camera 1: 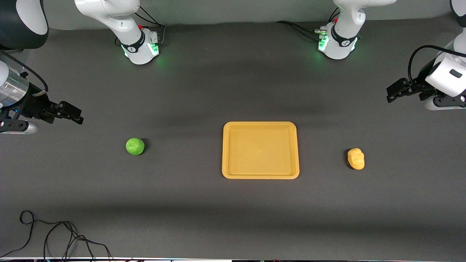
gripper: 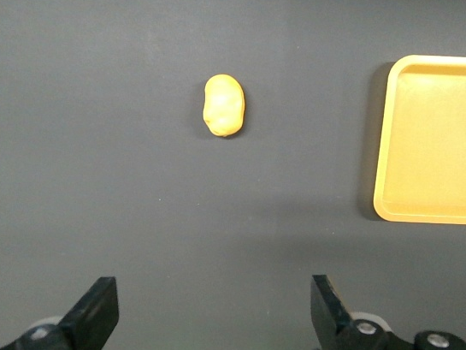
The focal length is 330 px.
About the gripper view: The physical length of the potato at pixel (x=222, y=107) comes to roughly 0.095 m.
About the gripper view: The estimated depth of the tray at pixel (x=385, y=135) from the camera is 0.530 m.
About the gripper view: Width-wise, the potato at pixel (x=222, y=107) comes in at 0.064 m.
